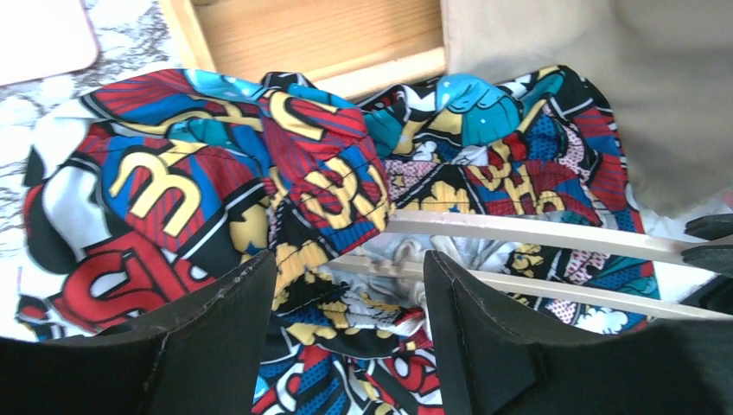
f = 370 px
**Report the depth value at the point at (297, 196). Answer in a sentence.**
From the lens, the point at (297, 196) is about 16.7 cm away.

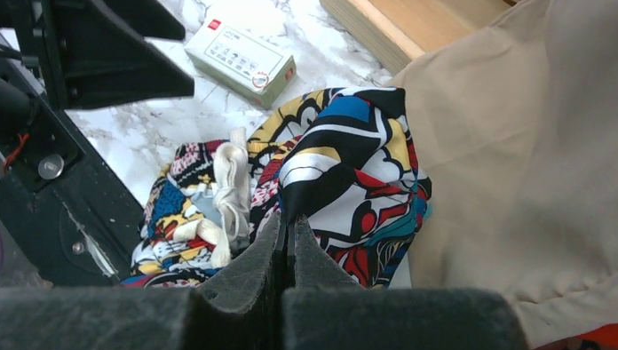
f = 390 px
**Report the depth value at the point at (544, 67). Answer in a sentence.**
From the lens, the point at (544, 67) is about 32.4 cm away.

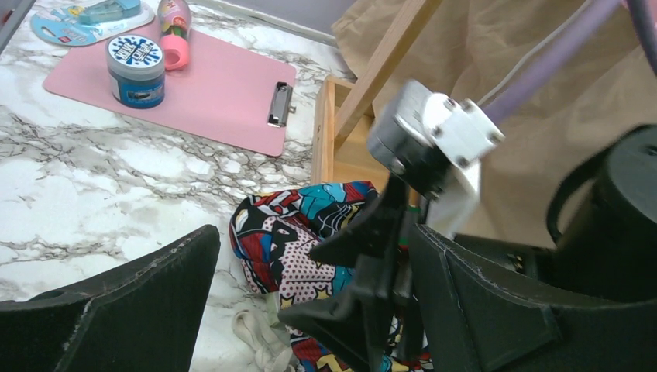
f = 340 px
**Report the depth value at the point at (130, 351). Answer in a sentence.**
From the lens, the point at (130, 351) is about 8.1 cm away.

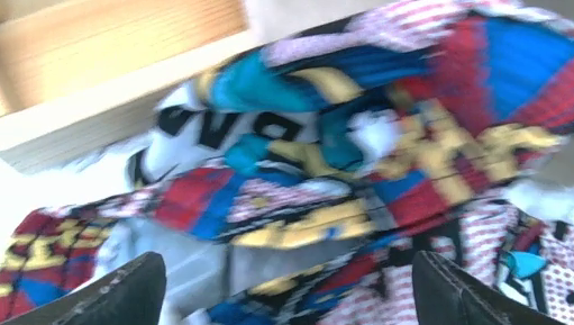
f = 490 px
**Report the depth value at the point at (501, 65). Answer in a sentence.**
From the lens, the point at (501, 65) is about 12.8 cm away.

